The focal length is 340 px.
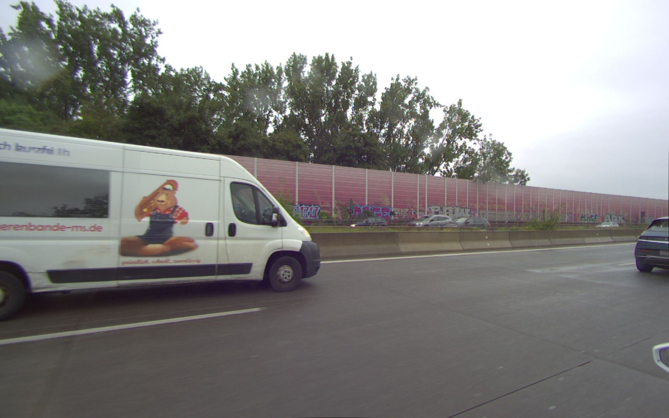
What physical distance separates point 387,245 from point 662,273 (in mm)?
7732

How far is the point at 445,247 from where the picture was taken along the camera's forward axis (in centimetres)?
1431

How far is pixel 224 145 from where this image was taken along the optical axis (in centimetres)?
3200

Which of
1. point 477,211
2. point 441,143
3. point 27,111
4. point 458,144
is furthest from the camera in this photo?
point 458,144

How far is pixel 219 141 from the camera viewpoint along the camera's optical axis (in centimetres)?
3171

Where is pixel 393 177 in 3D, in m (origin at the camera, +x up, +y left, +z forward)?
(3.64, -6.34, 38.53)

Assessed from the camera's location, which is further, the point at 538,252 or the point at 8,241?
the point at 538,252

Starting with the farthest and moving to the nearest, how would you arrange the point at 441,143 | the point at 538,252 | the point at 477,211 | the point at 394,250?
1. the point at 441,143
2. the point at 477,211
3. the point at 538,252
4. the point at 394,250

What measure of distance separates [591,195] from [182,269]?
242 feet

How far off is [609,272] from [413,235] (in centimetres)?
628

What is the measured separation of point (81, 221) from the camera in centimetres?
487

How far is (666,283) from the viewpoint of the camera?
766 cm

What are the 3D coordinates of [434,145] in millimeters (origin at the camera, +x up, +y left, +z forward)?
(9299, -14352, 50547)

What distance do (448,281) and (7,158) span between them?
7.73 meters

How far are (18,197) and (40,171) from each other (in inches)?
16.3

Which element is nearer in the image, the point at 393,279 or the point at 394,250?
the point at 393,279

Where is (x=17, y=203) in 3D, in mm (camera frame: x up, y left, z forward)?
(98, 4203, 4518)

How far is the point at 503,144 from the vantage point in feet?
156

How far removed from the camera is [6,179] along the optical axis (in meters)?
4.48

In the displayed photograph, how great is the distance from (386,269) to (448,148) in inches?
1882

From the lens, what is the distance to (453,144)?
2123 inches

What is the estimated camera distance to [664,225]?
26.0 ft

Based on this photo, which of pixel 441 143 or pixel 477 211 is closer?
pixel 477 211
